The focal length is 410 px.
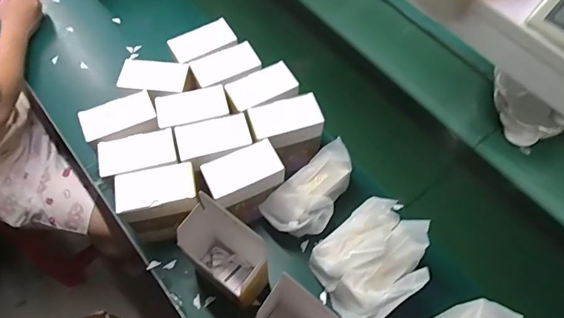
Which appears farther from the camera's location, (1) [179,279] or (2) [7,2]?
(2) [7,2]

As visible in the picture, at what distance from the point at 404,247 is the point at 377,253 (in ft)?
0.162

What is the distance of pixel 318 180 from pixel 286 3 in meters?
0.619

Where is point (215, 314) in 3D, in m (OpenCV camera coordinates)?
(-0.115, 0.267, 0.703)

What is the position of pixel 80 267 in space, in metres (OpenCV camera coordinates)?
(-0.673, 0.363, 1.356)

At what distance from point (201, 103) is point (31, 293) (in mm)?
1058

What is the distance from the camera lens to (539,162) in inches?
34.40

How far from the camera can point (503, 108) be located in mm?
881

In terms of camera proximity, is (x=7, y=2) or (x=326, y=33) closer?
(x=7, y=2)

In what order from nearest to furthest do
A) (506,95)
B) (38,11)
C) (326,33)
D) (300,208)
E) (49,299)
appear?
1. (300,208)
2. (506,95)
3. (38,11)
4. (326,33)
5. (49,299)

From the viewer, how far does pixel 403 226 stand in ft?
2.163

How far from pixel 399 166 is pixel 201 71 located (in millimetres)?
455

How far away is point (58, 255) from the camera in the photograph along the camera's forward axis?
4.430 ft

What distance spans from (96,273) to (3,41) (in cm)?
79.9

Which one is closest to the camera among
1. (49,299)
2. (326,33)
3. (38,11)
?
(38,11)

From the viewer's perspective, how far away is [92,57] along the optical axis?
94.6cm

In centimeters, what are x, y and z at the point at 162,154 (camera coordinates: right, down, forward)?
(-19.2, -0.7, 65.2)

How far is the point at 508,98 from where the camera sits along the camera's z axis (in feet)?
2.834

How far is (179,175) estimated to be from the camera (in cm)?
64.0

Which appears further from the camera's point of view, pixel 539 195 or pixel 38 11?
pixel 38 11

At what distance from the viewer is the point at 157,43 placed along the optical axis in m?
0.989

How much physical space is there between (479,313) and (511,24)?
16.28 inches

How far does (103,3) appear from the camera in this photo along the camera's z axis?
1055mm
